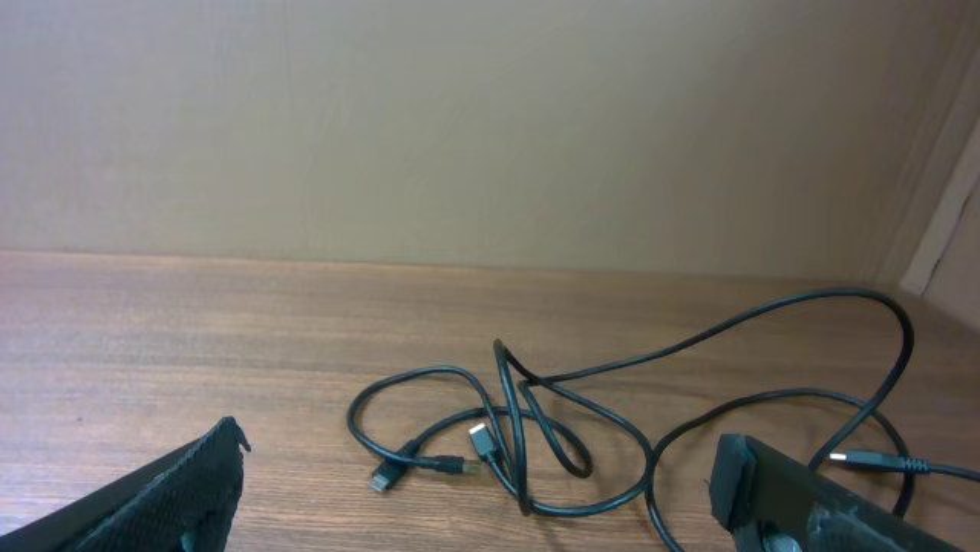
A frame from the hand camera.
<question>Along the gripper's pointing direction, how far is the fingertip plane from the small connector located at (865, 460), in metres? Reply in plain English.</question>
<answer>The approach-axis offset between the TCP and the small connector located at (865, 460) is 0.187 m.</answer>
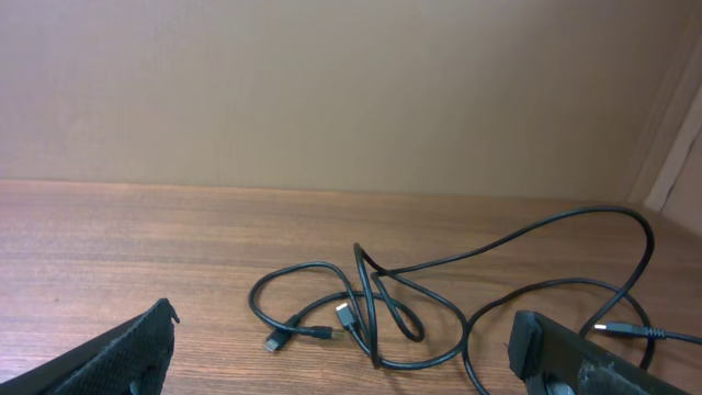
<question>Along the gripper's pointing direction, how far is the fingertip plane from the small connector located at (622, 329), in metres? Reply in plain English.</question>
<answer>The approach-axis offset between the TCP and the small connector located at (622, 329) is 0.187 m.</answer>
